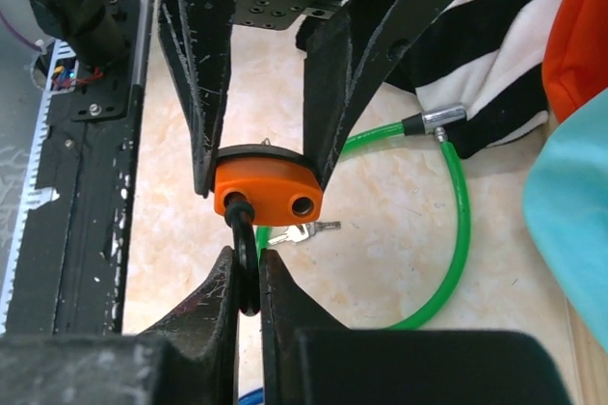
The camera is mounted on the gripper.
Along the line the hand is pointing, how far ahead of the fingertips does the padlock at (267, 190) lie? Answer: about 2.3 centimeters
How far does the black shackle at (244, 256) sit from the gripper fingertips? Answer: about 1.9 centimeters
Could you tell me how far to the left or right the padlock at (267, 190) is from the fingers? Answer: right 0.4 centimeters
